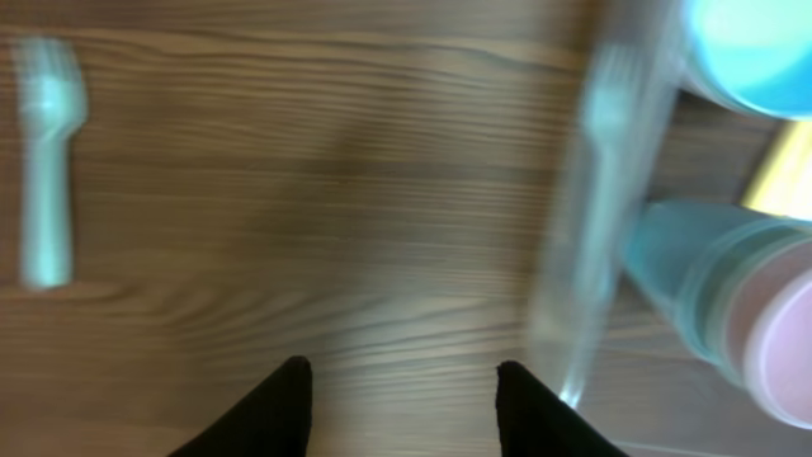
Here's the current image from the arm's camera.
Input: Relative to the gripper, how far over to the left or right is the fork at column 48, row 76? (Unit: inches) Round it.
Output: 8 in to the left.
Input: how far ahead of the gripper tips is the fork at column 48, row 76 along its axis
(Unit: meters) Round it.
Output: Roughly 0.18 m.
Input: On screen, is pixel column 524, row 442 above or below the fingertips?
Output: Below.
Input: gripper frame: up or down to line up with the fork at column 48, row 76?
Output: Up.
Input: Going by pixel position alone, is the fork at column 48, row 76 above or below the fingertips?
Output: Above.
